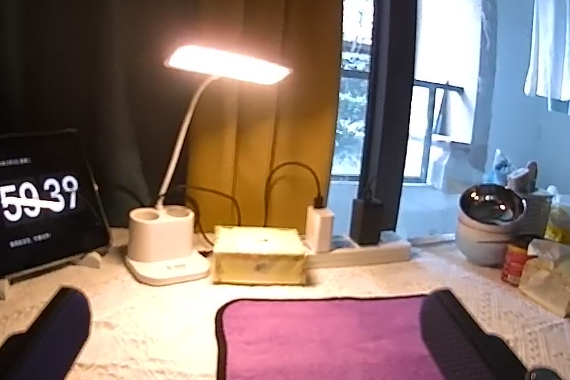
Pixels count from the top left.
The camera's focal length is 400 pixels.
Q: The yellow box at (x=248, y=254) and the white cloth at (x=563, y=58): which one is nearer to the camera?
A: The yellow box is the nearer one.
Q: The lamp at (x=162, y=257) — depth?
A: I'd estimate 52.1 cm.
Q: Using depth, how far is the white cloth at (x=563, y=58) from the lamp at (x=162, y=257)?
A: Around 204.1 cm.
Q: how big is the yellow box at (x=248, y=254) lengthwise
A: It's about 11.7 cm long.
